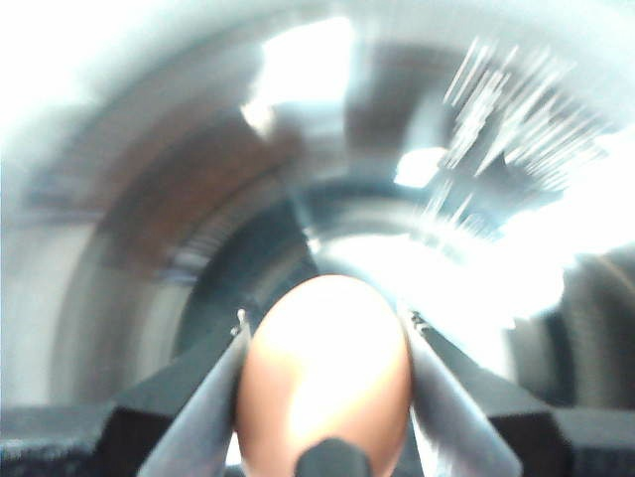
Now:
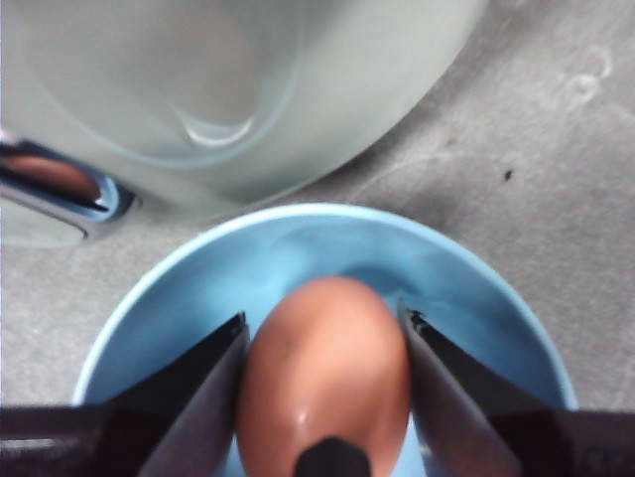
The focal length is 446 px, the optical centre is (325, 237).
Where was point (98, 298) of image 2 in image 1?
out of view
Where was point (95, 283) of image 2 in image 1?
out of view
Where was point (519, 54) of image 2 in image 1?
out of view
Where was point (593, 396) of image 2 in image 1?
out of view
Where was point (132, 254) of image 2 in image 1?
out of view
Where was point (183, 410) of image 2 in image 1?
on the gripper
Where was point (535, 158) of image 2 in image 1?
out of view
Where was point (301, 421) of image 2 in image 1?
moved
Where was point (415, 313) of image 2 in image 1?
on the gripper
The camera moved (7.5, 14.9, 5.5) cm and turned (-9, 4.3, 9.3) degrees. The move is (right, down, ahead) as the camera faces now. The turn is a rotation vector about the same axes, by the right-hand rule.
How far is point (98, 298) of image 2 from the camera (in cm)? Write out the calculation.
Same point in image 1: out of view, so can't triangulate
Depth ~ 16.8 cm
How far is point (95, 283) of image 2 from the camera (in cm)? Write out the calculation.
Same point in image 1: out of view, so can't triangulate
Depth ~ 16.9 cm
